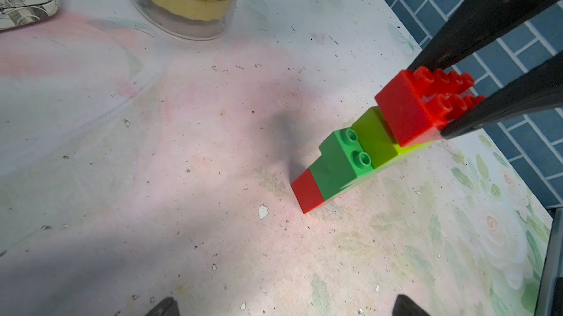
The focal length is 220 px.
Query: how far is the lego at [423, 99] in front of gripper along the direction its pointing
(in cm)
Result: 4.0 cm.
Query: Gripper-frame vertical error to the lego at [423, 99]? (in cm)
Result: 7.2 cm up.
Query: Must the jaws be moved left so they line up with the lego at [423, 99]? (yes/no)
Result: No
